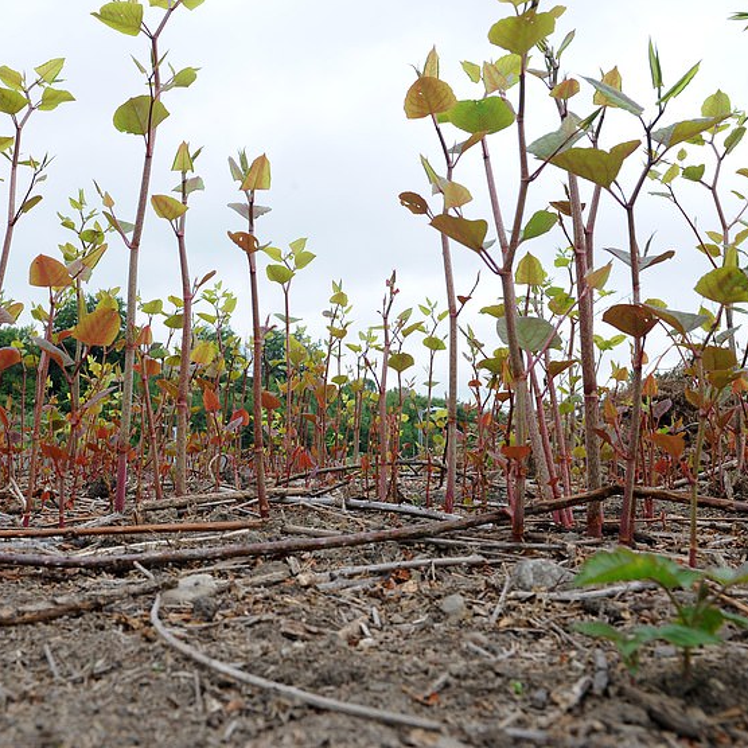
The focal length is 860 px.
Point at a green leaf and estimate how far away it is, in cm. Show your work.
Location: (634, 569)
Opposite edges: (580, 567), (700, 573)
Apparent size = sqrt((700 - 580)**2 + (573 - 567)**2) = 120 px
Physical size ~ 7.1 cm
Distance = focal length * physical size / apparent size = 860 * 7.1 / 120 = 50.9 cm
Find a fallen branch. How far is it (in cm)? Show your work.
Location: (287, 688)
Opposite edges: (150, 618), (443, 728)
Apparent size = sqrt((443 - 150)**2 + (728 - 618)**2) = 313 px
Physical size ~ 19.1 cm
Distance = focal length * physical size / apparent size = 860 * 19.1 / 313 = 52.5 cm
